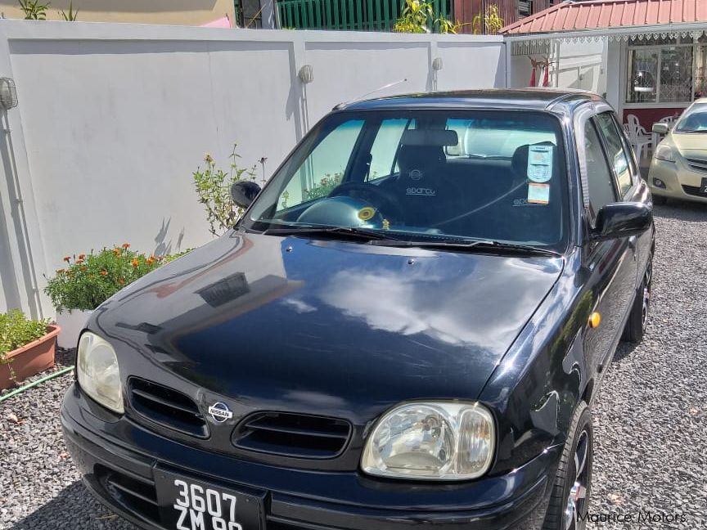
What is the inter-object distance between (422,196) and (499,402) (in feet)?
4.63

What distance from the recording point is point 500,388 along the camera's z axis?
1.99 metres

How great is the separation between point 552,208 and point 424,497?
5.02ft

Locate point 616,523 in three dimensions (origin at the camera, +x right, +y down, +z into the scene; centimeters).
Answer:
(113, 112, 290)

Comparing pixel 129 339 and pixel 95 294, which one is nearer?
pixel 129 339

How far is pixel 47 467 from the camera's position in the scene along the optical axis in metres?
3.45

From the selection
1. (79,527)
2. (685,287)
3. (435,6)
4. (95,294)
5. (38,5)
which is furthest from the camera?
(435,6)

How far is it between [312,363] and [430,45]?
9.14m

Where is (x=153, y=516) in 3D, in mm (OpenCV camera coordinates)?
(-666, 837, 2236)

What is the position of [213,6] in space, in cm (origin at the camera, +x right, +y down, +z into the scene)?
(-224, -413, 1072)

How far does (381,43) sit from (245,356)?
7.70 m

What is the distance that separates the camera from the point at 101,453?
233 cm

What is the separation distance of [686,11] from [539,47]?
270 cm

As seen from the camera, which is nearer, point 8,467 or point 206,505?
point 206,505

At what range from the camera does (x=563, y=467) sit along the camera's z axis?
2225 millimetres

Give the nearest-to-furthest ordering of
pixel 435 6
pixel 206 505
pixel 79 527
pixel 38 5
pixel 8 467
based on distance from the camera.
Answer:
pixel 206 505 < pixel 79 527 < pixel 8 467 < pixel 38 5 < pixel 435 6

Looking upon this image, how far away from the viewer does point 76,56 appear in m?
5.18

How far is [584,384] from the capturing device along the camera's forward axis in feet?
8.46

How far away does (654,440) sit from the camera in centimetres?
356

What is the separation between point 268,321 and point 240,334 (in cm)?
12

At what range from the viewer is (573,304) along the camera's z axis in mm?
2535

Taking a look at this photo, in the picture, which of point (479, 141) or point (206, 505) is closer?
point (206, 505)

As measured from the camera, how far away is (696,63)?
16.5 m
